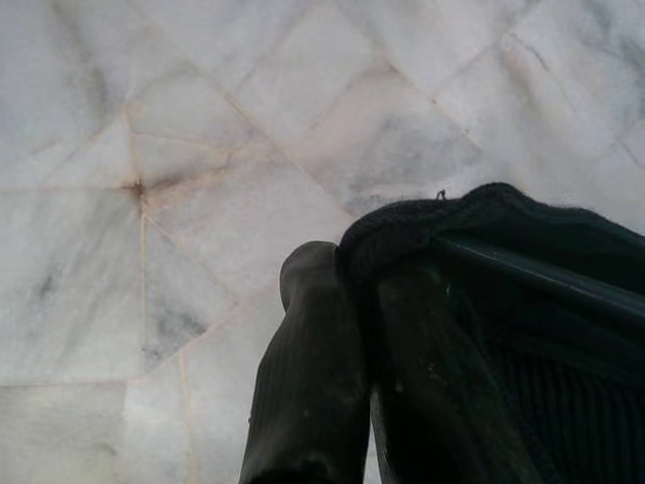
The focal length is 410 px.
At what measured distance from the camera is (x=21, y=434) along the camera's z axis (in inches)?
25.29

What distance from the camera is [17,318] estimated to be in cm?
66.4

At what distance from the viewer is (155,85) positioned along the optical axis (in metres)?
0.72

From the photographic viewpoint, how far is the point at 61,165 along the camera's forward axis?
707 millimetres

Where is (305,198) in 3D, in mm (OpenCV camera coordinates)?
(-25, -78, 692)

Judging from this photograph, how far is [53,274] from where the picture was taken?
0.69 m

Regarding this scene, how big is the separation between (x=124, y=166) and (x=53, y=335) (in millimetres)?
301

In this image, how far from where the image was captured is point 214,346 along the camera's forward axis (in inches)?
25.65

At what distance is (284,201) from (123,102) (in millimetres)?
338

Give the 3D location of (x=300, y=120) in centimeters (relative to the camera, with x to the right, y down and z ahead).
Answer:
(-3.4, -21.5, 70.5)

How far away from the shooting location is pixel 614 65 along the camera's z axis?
73.7 cm

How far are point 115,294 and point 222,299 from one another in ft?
0.57

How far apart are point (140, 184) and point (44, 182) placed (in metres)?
0.17

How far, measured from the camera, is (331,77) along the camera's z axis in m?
0.71
